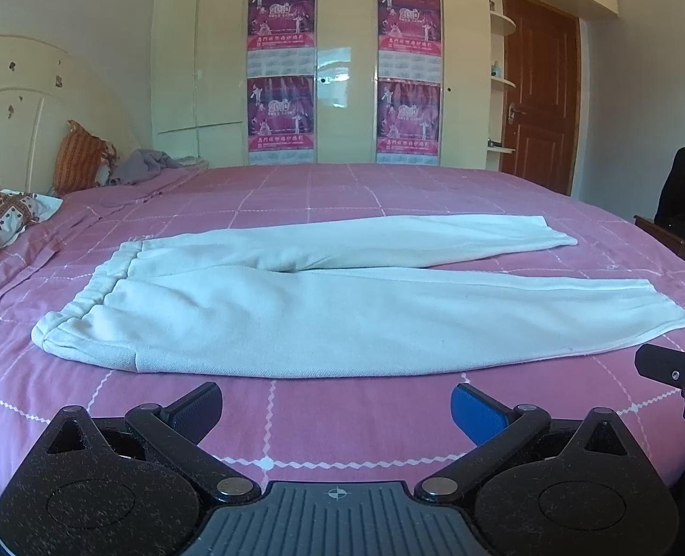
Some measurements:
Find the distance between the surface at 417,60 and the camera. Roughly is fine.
1859 mm
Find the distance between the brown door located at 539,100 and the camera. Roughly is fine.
2396 mm
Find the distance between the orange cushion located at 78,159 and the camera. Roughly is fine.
941 mm
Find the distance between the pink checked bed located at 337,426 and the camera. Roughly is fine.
230 mm
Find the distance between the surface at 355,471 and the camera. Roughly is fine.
197 mm
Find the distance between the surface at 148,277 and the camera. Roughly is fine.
418 mm
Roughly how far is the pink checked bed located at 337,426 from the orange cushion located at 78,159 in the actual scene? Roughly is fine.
1305 mm
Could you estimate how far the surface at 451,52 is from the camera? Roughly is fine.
1843 mm
